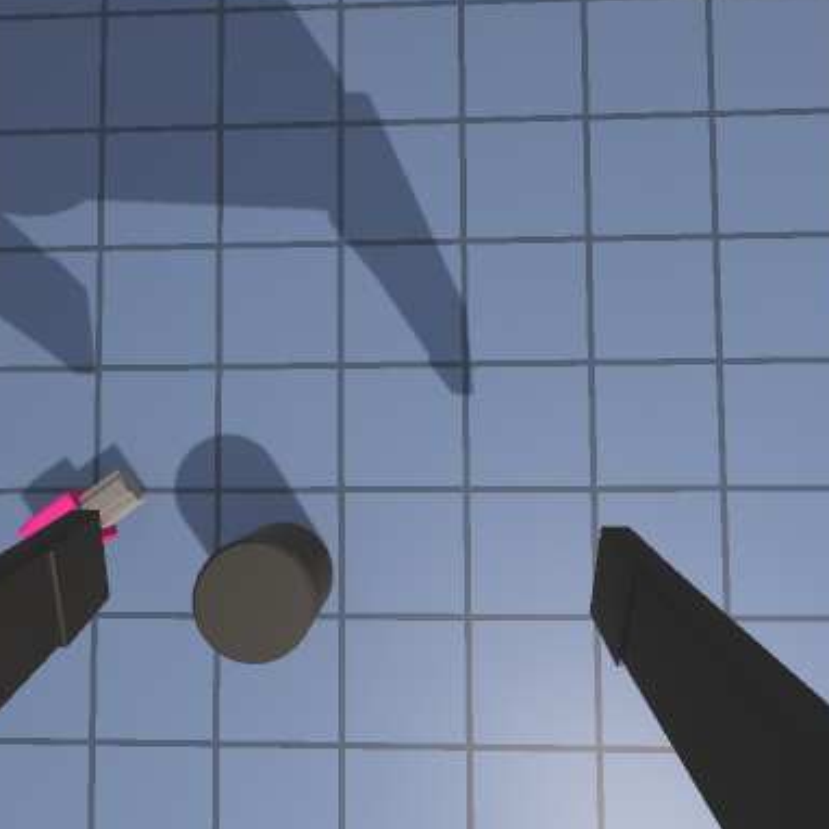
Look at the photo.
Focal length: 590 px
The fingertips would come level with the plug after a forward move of 2.1 inches.
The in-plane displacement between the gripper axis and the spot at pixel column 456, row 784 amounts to 1.1 inches to the right and 3.8 inches down.
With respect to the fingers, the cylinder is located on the left.
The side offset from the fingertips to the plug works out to 3.1 inches to the left.
